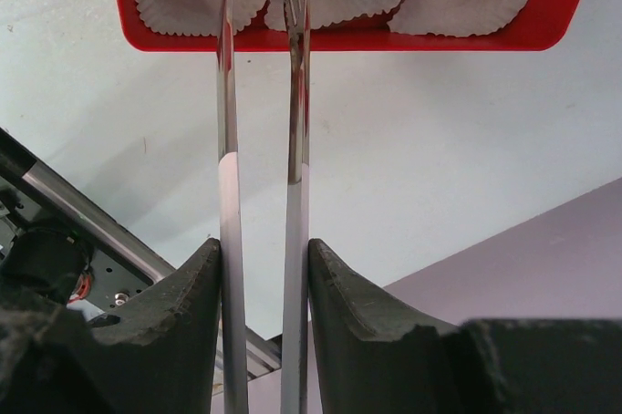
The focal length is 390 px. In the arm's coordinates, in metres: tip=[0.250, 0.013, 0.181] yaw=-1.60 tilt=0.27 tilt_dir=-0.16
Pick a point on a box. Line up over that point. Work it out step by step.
Box: pixel (423, 39)
Spot straight below the gripper: (257, 83)
Offset right in the picture ≈ 0.104 m
Offset up in the picture ≈ 0.039 m
Picture right, in the arm's axes = (cos(yaw), sin(yaw)) = (cos(-1.60), sin(-1.60)) = (-0.029, -1.000)
Picture up, in the arm's axes = (-sin(yaw), cos(yaw)) = (1.000, -0.029)
Move = offset right × picture right + offset up × picture up = 0.104 × (-0.029, -1.000) + 0.039 × (1.000, -0.029) = (0.036, -0.105) m
Target = tip + move = (0.250, 0.013) + (0.036, -0.105) = (0.286, -0.092) m
Length of the move = √(0.036² + (-0.105)²) = 0.111 m
Already lined up (within 0.02 m)? 0.111 ≥ 0.02, so no
